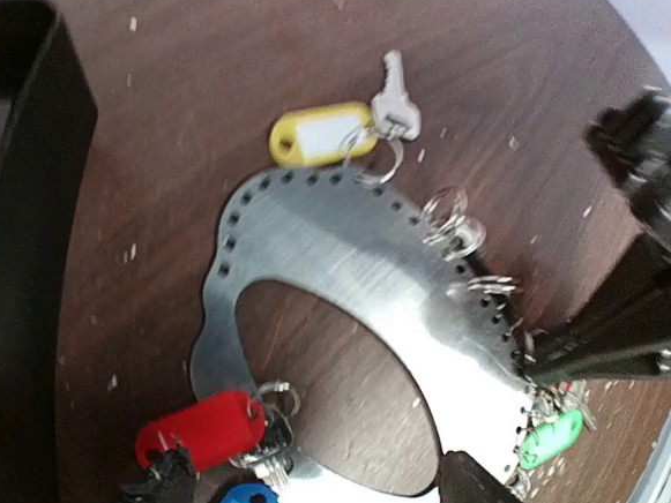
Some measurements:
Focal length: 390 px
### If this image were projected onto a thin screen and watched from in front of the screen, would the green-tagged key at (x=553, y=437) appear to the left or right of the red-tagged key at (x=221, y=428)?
Right.

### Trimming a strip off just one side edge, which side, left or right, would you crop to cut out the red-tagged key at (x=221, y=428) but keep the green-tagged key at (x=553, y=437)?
Left.

